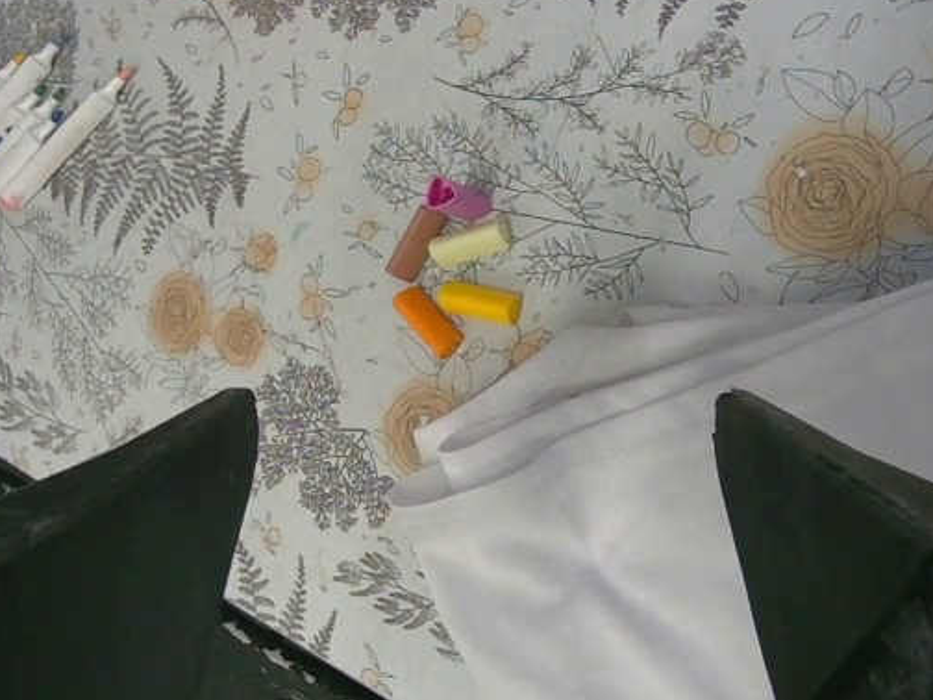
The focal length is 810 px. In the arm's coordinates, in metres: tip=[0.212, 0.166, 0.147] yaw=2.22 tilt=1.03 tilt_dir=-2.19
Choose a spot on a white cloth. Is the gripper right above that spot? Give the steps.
White cloth: at (559, 513)
Where the gripper would land: (659, 387)
Offset right in the picture ≈ -0.035 m
Offset up in the picture ≈ -0.043 m
Picture right, in the arm's axes = (cos(yaw), sin(yaw)) = (cos(2.22), sin(2.22)) = (-0.605, 0.797)
Picture up, in the arm's axes = (-sin(yaw), cos(yaw)) = (-0.797, -0.605)
Move = offset right * picture right + offset up * picture up = -0.035 * (-0.605, 0.797) + (-0.043) * (-0.797, -0.605) = (0.055, -0.002) m
Goal = tip + move = (0.212, 0.166) + (0.055, -0.002) = (0.267, 0.164) m
Length of the move = sqrt(0.055^2 + (-0.002)^2) = 0.055 m
Lined up (within 0.02 m)? 0.055 >= 0.02, so no
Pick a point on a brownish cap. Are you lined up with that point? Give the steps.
Brownish cap: at (408, 258)
Where the gripper would land: (659, 387)
Offset right in the picture ≈ -0.103 m
Offset up in the picture ≈ 0.049 m
Picture right, in the arm's axes = (cos(yaw), sin(yaw)) = (cos(2.22), sin(2.22)) = (-0.605, 0.797)
Picture up, in the arm's axes = (-sin(yaw), cos(yaw)) = (-0.797, -0.605)
Move = offset right * picture right + offset up * picture up = -0.103 * (-0.605, 0.797) + 0.049 * (-0.797, -0.605) = (0.023, -0.112) m
Goal = tip + move = (0.212, 0.166) + (0.023, -0.112) = (0.235, 0.054) m
Length of the move = sqrt(0.023^2 + (-0.112)^2) = 0.114 m
Lined up (within 0.02 m)? 0.114 >= 0.02, so no
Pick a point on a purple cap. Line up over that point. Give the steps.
Purple cap: at (456, 199)
Where the gripper would land: (659, 387)
Offset right in the picture ≈ -0.070 m
Offset up in the picture ≈ 0.067 m
Picture right, in the arm's axes = (cos(yaw), sin(yaw)) = (cos(2.22), sin(2.22)) = (-0.605, 0.797)
Picture up, in the arm's axes = (-sin(yaw), cos(yaw)) = (-0.797, -0.605)
Move = offset right * picture right + offset up * picture up = -0.070 * (-0.605, 0.797) + 0.067 * (-0.797, -0.605) = (-0.011, -0.096) m
Goal = tip + move = (0.212, 0.166) + (-0.011, -0.096) = (0.201, 0.070) m
Length of the move = sqrt((-0.011)^2 + (-0.096)^2) = 0.097 m
Lined up already (within 0.02 m)? 0.097 >= 0.02, so no
